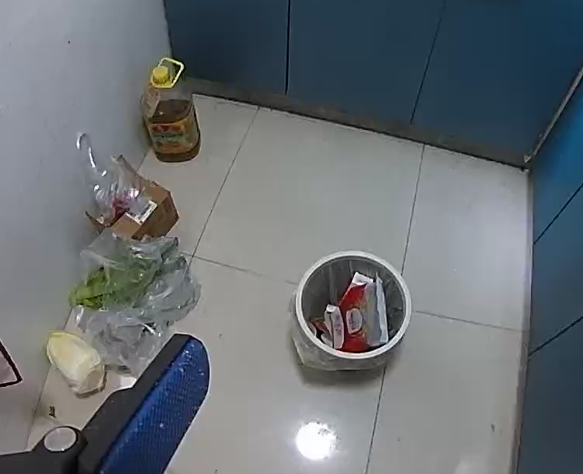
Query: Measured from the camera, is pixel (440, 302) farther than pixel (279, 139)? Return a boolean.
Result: false
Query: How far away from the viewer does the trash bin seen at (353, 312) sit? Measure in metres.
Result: around 1.11 m
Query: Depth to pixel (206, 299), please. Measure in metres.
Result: around 1.33 m
